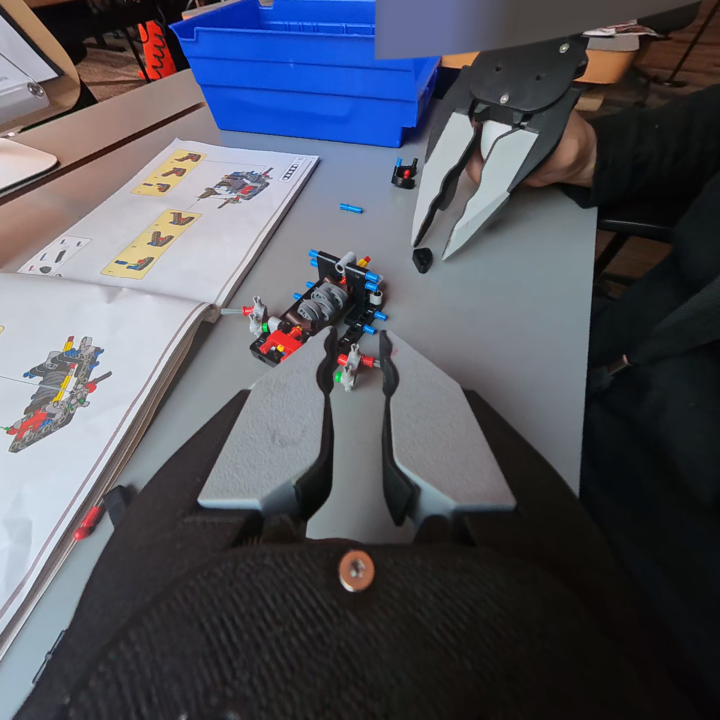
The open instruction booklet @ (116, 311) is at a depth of 21.7 cm.
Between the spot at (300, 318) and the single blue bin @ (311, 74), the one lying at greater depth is the single blue bin @ (311, 74).
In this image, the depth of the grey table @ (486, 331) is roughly 22.1 cm.
